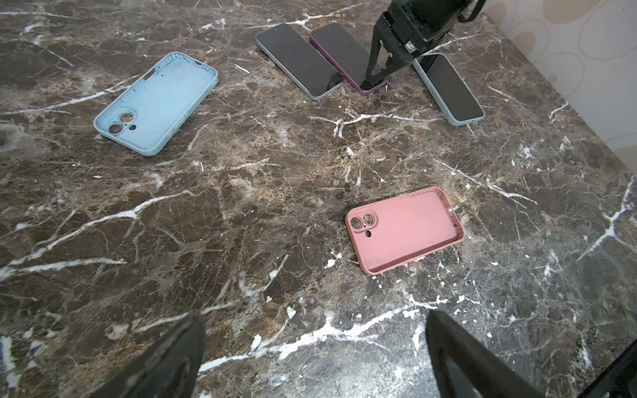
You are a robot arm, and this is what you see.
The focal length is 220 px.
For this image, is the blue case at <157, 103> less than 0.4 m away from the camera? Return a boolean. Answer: True
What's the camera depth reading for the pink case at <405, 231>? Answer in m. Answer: 0.280 m
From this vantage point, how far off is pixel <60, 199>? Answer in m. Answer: 0.225 m
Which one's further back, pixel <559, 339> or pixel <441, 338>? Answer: Pixel <559, 339>
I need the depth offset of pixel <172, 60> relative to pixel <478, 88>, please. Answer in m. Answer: -0.115 m
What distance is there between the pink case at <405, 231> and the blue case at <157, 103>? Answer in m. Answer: 0.348 m
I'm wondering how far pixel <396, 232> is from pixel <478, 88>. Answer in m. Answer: 0.354 m
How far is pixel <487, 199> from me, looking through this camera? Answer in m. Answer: 0.326 m
